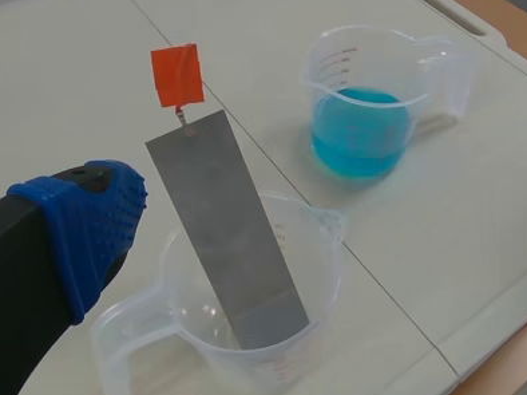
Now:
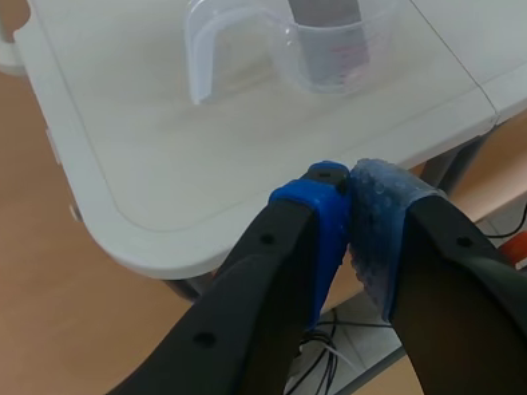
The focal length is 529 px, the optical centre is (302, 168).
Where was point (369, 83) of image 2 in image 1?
[314, 359]
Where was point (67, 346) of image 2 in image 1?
out of view
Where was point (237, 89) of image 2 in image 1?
[162, 386]
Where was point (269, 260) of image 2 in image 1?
on the gripper
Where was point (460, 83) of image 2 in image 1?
[414, 346]
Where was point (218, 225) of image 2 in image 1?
out of view
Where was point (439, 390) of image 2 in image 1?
on the gripper
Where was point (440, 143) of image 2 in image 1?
out of view
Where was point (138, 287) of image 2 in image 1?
out of view
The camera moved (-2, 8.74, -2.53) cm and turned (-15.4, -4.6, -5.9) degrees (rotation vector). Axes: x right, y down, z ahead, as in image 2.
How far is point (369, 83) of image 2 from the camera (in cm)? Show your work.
Same point in image 1: (314, 359)
Lens distortion: small
With the camera's turn undone = (314, 359) rotated by (15.4, 4.6, 5.9) degrees = (343, 212)
Shift in y = 212 − 83 = 129 px
Pixels from centre = 212 − 168 = 44 px
Depth = (focal length × move down − pixels from centre × move ahead) ÷ shift = (529 × 8.74 − 44 × (-2.53)) ÷ 129 = (4623.46 − (-111.32)) ÷ 129 = 4734.78 ÷ 129 = 36.7 cm
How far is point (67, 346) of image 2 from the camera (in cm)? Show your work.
Same point in image 1: out of view, so can't triangulate
Depth ≈ 50.7 cm
